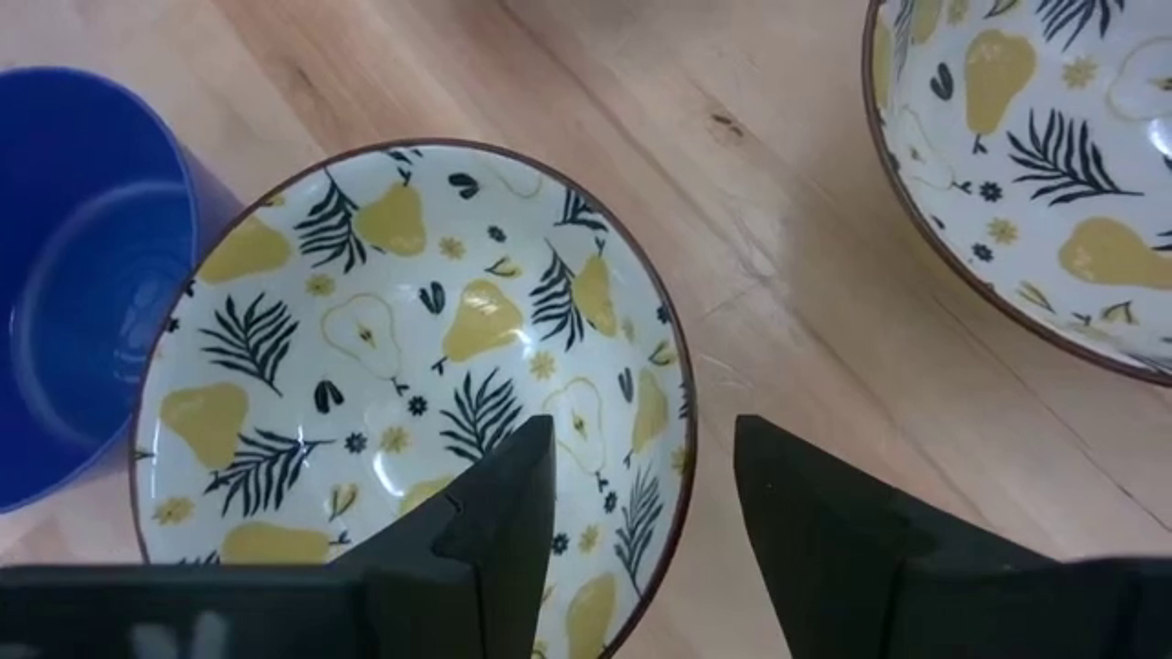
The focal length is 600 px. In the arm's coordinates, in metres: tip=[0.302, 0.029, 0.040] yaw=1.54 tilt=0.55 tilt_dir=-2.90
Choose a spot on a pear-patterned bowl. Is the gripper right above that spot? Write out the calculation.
Pear-patterned bowl: at (411, 357)
Going straight down, the gripper lands at: (650, 432)
Offset right in the image ≈ -0.066 m
Offset up in the image ≈ 0.020 m
Image right, in the arm's axes = (cos(yaw), sin(yaw)) = (cos(1.54), sin(1.54)) = (0.031, 1.000)
Image up, in the arm's axes = (-sin(yaw), cos(yaw)) = (-1.000, 0.031)
Move = offset right · image right + offset up · image up = -0.066 · (0.031, 1.000) + 0.020 · (-1.000, 0.031) = (-0.022, -0.065) m
Target = tip + move = (0.302, 0.029) + (-0.022, -0.065) = (0.280, -0.036) m
Length of the move = √((-0.022)² + (-0.065)²) = 0.069 m
Lined up (within 0.02 m)? 0.069 ≥ 0.02, so no
